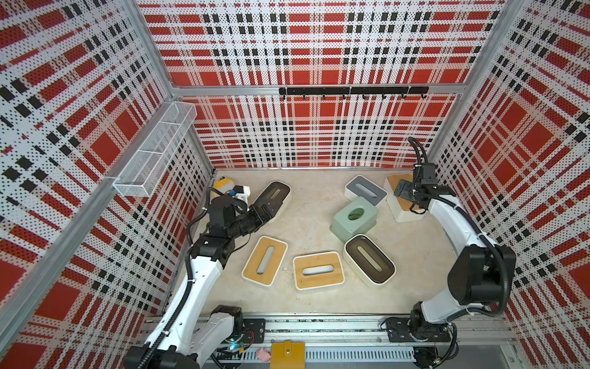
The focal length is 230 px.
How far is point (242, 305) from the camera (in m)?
0.79
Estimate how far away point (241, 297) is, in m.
0.82
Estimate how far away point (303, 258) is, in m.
0.85
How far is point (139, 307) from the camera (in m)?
0.75
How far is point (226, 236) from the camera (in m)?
0.57
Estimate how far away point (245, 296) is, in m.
0.83
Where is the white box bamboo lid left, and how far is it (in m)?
(262, 267), 0.886 m
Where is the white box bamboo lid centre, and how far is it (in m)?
(324, 269), 0.873 m
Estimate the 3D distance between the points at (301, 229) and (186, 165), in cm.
61.8
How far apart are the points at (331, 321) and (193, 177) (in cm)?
89.4
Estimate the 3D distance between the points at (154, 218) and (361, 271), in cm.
78.4
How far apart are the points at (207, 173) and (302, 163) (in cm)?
52.7
